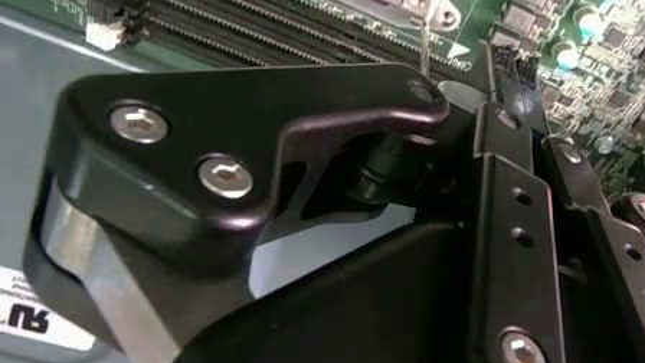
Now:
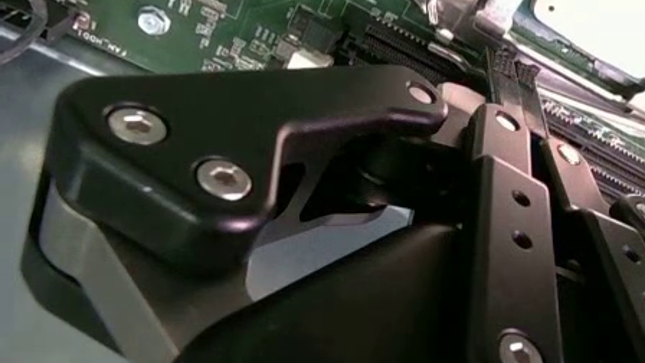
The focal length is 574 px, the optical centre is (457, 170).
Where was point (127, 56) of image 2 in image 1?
out of view
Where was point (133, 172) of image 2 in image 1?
on the gripper
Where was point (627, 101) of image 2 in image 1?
out of view
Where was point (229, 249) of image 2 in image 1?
on the gripper
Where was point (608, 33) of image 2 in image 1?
out of view
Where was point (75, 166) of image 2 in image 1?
on the gripper
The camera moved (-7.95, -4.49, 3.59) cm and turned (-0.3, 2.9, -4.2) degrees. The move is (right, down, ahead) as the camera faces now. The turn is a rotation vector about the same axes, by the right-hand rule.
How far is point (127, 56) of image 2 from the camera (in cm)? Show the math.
Same point in image 1: out of view, so can't triangulate
Depth by eye ≈ 15.6 cm
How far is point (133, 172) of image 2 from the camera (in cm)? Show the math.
Same point in image 1: it moves with the camera, so can't triangulate
Depth by eye ≈ 6.8 cm
